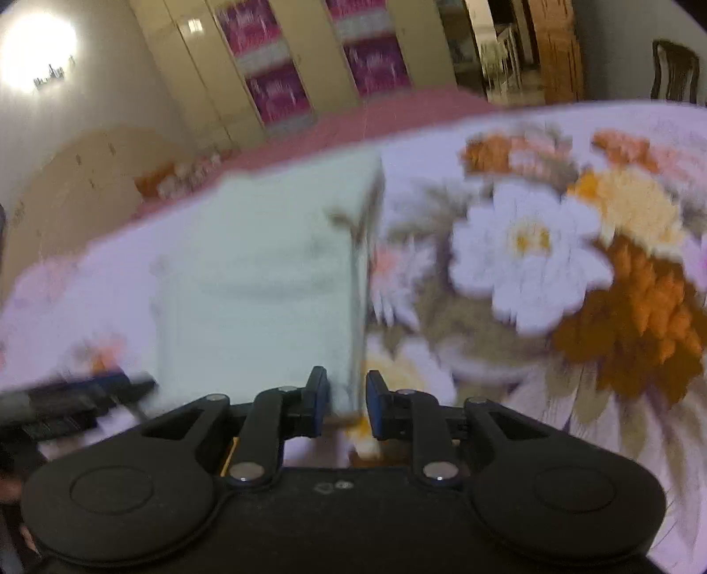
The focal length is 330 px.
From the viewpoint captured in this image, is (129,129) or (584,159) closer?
(584,159)

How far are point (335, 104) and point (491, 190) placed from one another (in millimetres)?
2328

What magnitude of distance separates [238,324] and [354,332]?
0.069 meters

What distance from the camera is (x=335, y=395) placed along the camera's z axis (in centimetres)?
14.6

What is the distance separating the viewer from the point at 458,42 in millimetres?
1946

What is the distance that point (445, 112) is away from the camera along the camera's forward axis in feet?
4.021

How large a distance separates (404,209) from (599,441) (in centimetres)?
22.7

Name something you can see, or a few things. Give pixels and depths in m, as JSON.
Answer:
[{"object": "garment", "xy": [265, 283], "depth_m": 0.200}]

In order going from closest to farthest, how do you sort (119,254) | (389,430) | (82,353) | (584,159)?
(389,430) → (584,159) → (82,353) → (119,254)

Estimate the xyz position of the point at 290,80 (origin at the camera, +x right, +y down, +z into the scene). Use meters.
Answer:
(-0.418, -1.627, 1.972)

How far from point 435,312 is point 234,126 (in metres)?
2.623

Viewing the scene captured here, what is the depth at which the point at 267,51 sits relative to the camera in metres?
1.795

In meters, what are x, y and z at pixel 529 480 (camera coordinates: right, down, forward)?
(0.035, 0.034, 0.049)

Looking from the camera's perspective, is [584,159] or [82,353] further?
[82,353]

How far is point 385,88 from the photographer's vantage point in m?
2.027

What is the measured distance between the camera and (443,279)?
0.666 feet

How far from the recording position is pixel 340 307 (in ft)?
0.586

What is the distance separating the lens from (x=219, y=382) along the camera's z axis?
0.539ft
